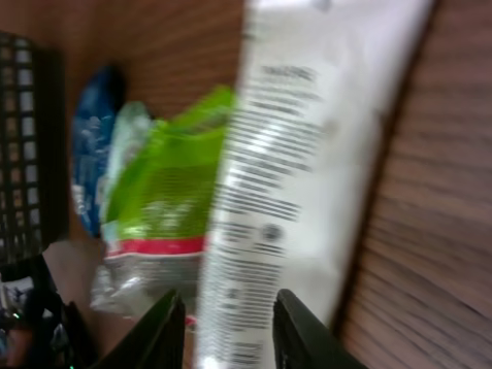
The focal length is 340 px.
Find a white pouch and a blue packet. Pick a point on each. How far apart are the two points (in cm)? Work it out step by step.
White pouch: at (329, 47), depth ≈ 12.5 cm
Blue packet: at (102, 94), depth ≈ 31.1 cm
Difference across the image ≈ 15.8 cm
Depth difference = 31.1 - 12.5 = 18.6 cm
Straight-line distance = sqrt(difference across the image^2 + depth difference^2) = sqrt(15.8^2 + 18.6^2) = 24.4 cm
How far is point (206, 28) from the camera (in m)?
0.214
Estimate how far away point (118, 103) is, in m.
0.335
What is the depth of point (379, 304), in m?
0.140
